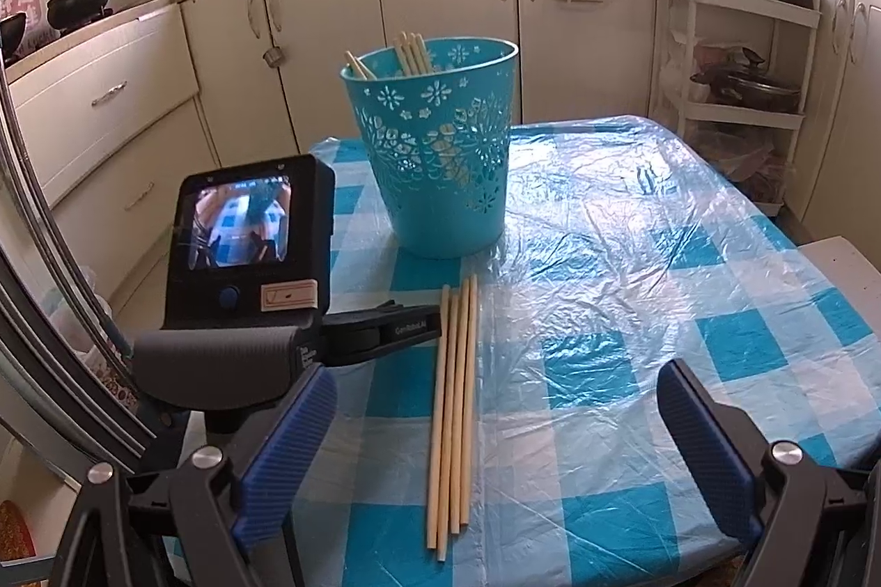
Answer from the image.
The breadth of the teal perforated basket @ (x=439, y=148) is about 11.0 centimetres.
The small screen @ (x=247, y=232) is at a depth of 17.2 centimetres.
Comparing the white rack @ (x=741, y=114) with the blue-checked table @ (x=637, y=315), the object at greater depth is the white rack.
